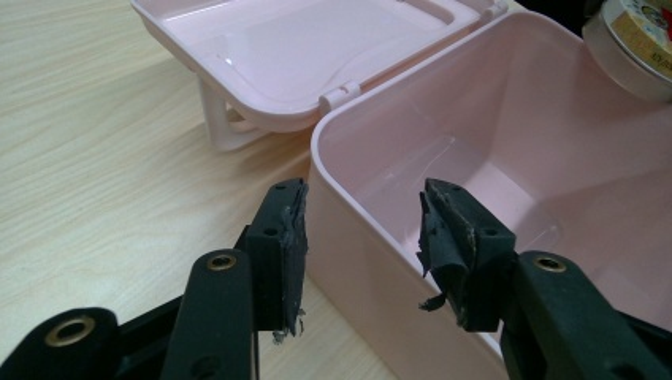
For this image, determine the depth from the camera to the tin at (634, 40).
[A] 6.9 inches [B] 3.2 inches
[A]

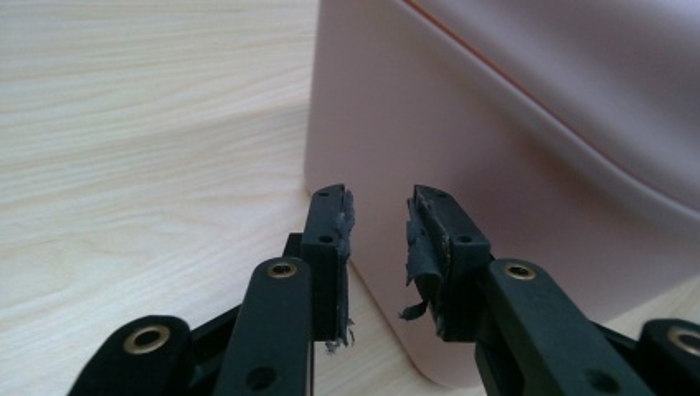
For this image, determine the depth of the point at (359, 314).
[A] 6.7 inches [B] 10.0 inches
[A]

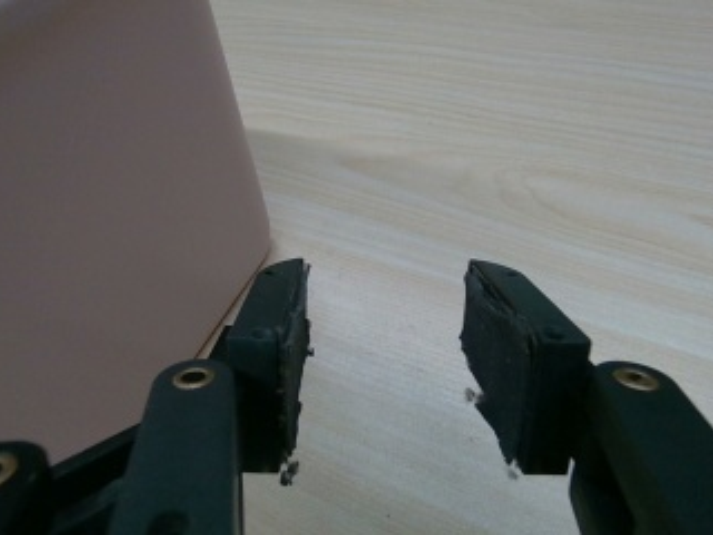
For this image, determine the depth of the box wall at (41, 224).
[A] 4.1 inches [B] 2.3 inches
[A]

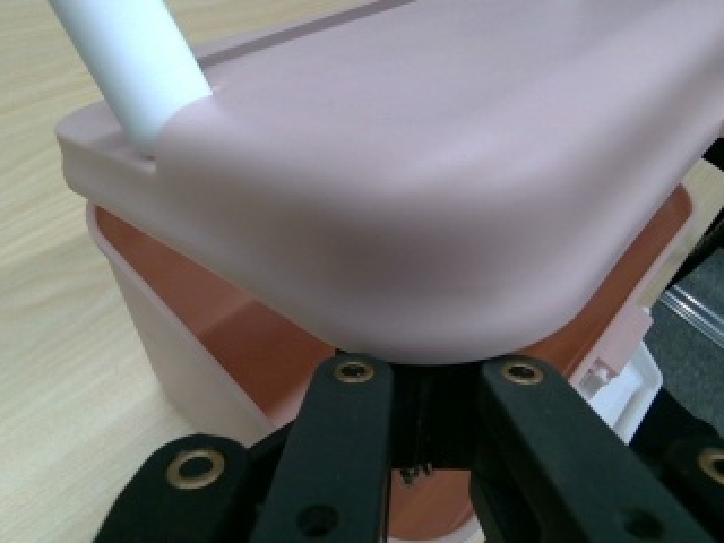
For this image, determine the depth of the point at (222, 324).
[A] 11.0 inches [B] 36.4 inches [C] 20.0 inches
[A]

